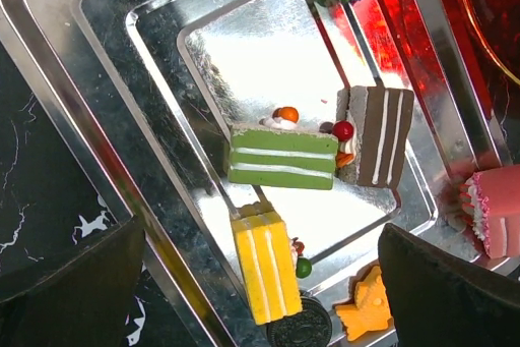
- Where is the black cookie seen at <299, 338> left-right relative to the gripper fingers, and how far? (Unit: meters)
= right by 0.027
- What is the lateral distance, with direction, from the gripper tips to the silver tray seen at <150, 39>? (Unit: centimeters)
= left by 6.8
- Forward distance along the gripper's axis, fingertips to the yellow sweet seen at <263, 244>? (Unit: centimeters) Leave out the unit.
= 4.5
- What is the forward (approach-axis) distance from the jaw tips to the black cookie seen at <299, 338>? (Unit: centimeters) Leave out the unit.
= 1.3
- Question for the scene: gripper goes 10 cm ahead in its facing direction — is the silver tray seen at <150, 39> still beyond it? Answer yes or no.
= Yes
